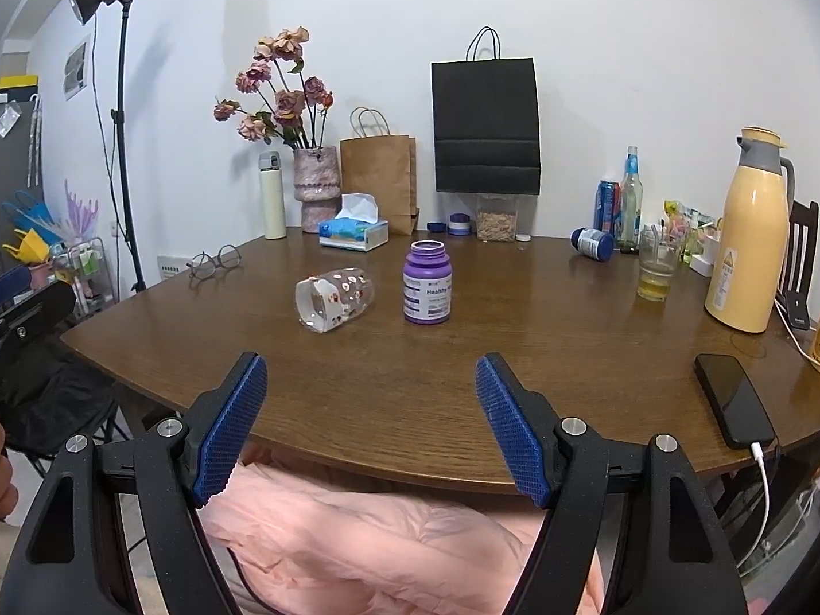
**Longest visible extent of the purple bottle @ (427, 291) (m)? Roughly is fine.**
0.11 m

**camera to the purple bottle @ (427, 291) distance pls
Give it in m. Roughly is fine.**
0.43 m

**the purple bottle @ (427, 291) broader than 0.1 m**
Nope

